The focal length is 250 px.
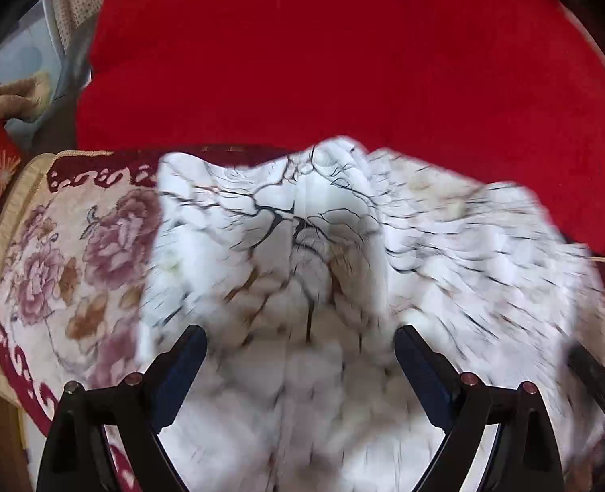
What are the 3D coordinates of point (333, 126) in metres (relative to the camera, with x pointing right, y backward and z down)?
(0.036, -0.266, -0.142)

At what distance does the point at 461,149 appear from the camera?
250mm

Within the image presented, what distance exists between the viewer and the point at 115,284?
21.5cm

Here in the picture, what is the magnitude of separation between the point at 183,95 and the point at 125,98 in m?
0.134

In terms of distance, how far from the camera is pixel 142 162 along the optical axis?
0.308 meters

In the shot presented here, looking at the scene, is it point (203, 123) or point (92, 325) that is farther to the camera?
point (203, 123)

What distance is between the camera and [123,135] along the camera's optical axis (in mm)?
291

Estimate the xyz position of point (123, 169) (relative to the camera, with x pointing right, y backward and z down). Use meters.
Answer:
(-0.292, -0.308, -0.130)

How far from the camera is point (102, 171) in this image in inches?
12.21

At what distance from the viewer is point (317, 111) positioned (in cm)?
26.1

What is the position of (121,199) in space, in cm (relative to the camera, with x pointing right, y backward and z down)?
(-25.9, -27.7, -7.0)

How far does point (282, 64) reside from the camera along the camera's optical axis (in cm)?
24.4

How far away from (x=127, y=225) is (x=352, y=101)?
31.8 centimetres

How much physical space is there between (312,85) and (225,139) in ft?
0.423

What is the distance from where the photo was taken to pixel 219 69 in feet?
0.827

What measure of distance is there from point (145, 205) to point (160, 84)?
19.1 centimetres

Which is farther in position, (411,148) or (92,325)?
(411,148)

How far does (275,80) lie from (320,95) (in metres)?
0.060

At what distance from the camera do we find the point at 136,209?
267mm

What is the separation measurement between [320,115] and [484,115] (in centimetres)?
22.6
